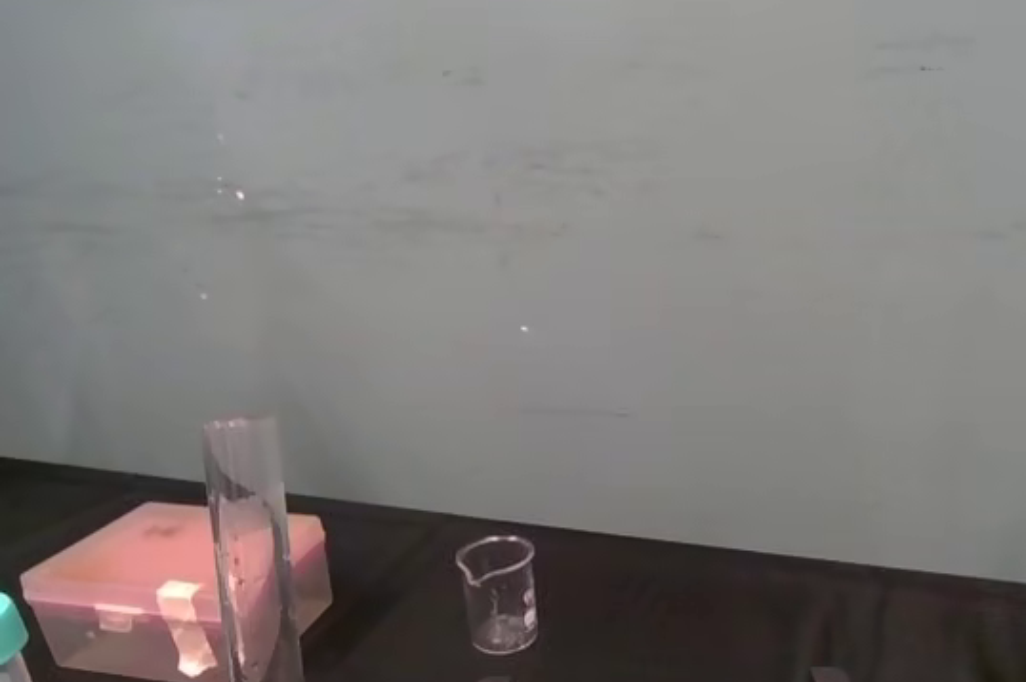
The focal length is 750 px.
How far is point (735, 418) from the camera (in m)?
0.737
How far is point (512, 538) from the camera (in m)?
0.394
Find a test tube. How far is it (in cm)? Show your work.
Pixel: (243, 473)
Endpoints: (230, 653), (298, 646)
Apparent span = √((298 − 230)² + (653 − 646)²) = 68 px
Real span ≈ 1.6 cm
Depth = focal length × real span / apparent span = 750 × 1.6 / 68 = 17.6 cm
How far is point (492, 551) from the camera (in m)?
0.395
